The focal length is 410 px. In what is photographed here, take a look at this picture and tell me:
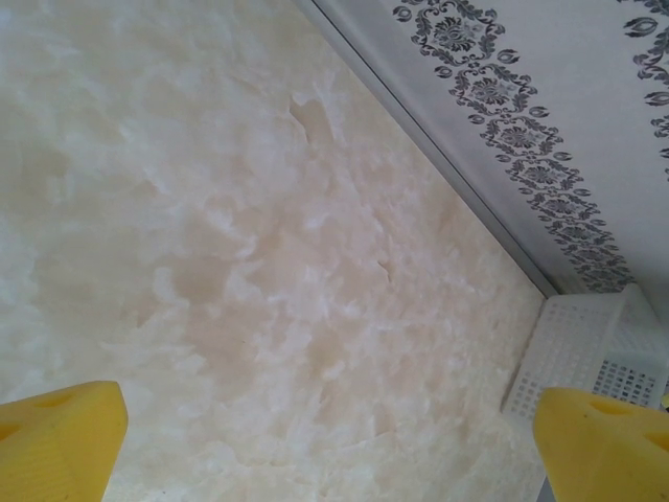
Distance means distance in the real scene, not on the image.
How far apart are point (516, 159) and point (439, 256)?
0.120 meters

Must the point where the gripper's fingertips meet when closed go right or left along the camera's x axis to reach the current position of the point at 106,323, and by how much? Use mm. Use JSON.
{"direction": "left", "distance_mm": 136}

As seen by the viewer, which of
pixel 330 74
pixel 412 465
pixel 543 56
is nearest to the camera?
pixel 543 56

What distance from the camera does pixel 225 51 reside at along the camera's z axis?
0.265 metres

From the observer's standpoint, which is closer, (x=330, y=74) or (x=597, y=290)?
(x=330, y=74)

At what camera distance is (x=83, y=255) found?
235mm

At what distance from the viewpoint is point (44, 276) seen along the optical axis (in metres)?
0.225

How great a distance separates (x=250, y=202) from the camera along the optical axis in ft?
0.962

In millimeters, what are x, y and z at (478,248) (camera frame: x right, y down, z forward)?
(174, -7, 476)

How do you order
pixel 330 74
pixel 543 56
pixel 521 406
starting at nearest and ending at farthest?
pixel 543 56
pixel 330 74
pixel 521 406

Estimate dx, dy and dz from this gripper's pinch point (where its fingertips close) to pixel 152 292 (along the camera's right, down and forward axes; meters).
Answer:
(-0.113, -0.010, 0.168)

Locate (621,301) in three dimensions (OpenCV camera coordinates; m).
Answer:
(0.362, 0.058, 0.501)

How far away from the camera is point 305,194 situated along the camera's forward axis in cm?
32.0

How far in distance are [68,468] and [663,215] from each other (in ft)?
1.533

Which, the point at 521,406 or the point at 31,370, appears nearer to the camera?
the point at 31,370

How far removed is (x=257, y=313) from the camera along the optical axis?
31.2cm

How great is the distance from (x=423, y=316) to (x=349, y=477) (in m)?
0.178

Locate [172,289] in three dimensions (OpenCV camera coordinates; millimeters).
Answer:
(-102, 23, 270)

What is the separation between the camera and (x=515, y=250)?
1.724 feet

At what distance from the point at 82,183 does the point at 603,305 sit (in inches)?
22.82

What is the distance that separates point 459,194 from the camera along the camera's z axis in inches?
17.25

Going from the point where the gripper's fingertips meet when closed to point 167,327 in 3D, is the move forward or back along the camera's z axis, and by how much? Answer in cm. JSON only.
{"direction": "forward", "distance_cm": 17.8}

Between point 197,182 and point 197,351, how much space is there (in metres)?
0.117

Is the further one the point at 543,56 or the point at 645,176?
the point at 645,176

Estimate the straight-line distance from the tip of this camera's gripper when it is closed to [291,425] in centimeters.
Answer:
28.0

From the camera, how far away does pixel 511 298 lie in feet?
1.780

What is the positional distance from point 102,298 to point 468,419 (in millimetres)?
464
